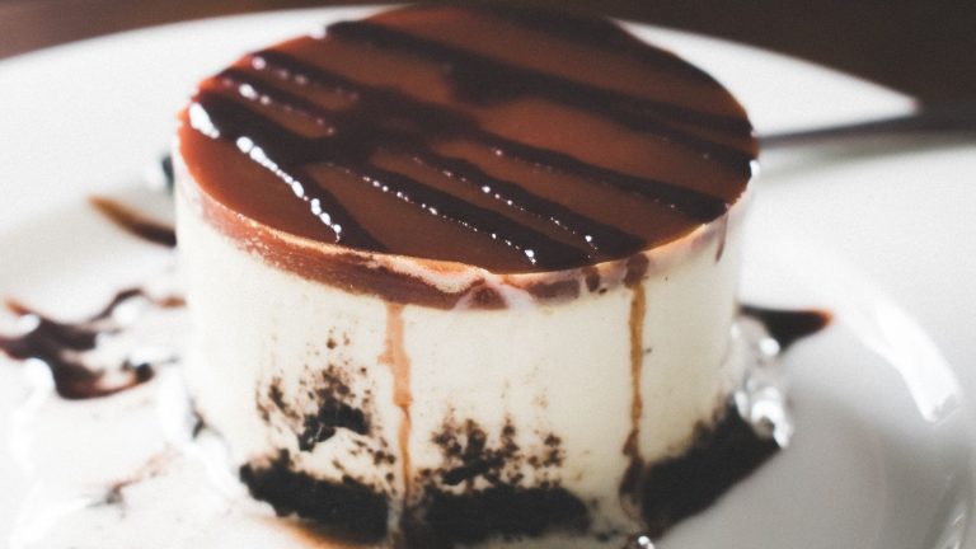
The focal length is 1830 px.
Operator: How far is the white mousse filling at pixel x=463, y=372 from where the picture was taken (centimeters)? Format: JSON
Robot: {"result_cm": 23.7}
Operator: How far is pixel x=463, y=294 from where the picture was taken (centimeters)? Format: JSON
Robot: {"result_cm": 23.1}
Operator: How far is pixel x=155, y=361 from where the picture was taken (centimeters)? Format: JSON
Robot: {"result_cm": 28.2}
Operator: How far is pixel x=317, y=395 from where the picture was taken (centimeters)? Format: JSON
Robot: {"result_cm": 24.5}
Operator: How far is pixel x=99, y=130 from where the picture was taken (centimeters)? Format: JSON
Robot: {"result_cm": 32.2}
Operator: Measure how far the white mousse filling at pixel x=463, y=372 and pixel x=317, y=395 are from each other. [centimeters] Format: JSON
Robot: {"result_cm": 2.1}
